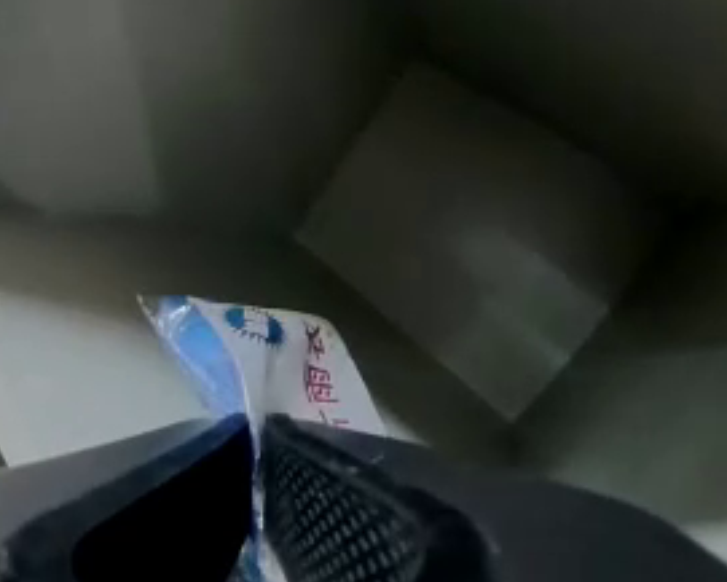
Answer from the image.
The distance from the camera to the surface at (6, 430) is 8 centimeters.
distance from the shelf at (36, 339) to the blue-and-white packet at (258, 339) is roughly 7 centimeters
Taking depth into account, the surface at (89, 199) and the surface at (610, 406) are 33 centimeters apart.
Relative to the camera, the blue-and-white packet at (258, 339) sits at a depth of 13 centimeters.
